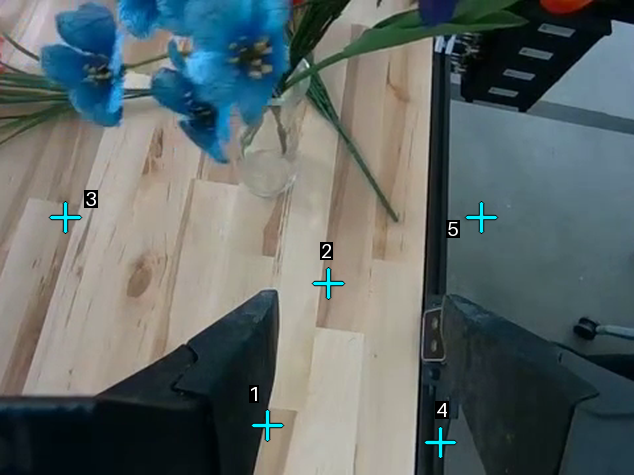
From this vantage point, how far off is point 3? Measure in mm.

374

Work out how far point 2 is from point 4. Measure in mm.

162

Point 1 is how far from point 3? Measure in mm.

248

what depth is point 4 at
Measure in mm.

348

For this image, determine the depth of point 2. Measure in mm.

383

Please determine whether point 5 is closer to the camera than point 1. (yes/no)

no

